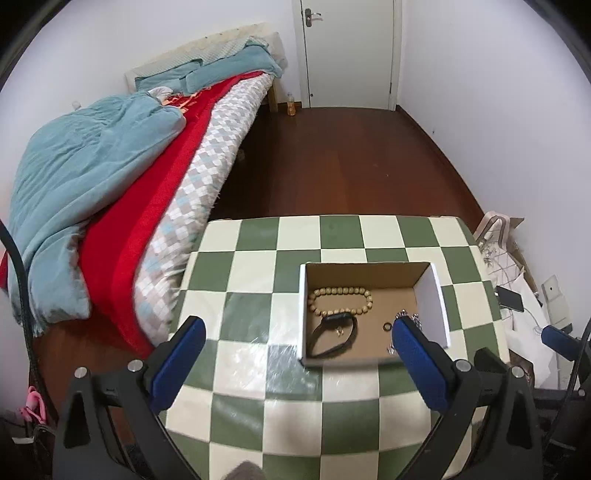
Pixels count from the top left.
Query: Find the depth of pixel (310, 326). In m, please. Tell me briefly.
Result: The distance between the lens and pixel (310, 326) is 0.311 m.
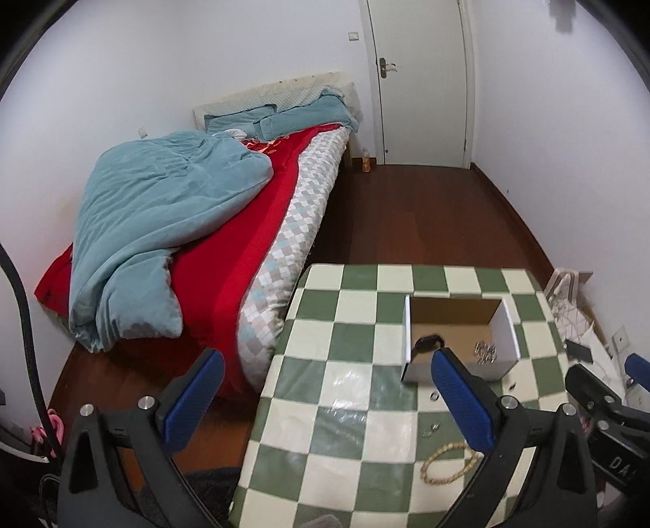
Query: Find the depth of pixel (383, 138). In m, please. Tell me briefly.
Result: The distance between the lens and pixel (383, 138) is 2.005 m.
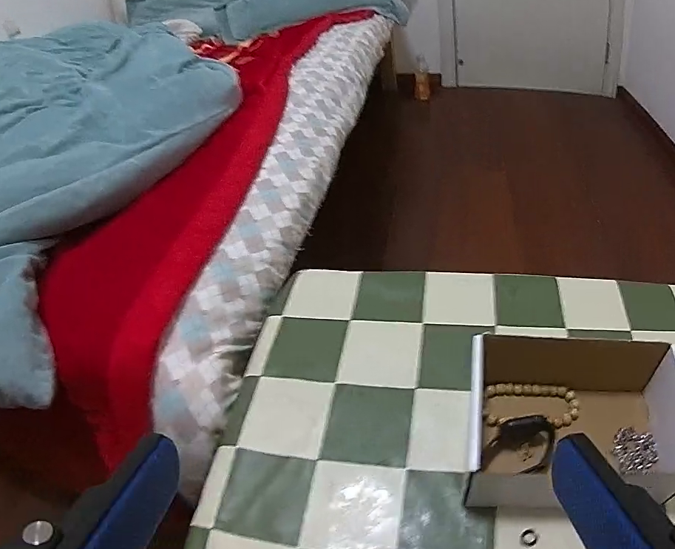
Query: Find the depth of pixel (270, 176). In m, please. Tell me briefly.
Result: The distance between the lens and pixel (270, 176) is 0.717 m.
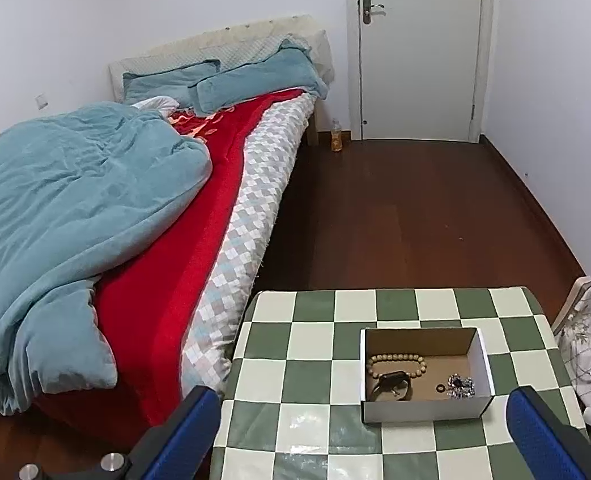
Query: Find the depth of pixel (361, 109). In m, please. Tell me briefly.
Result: The distance between the lens and pixel (361, 109) is 2.295 m.
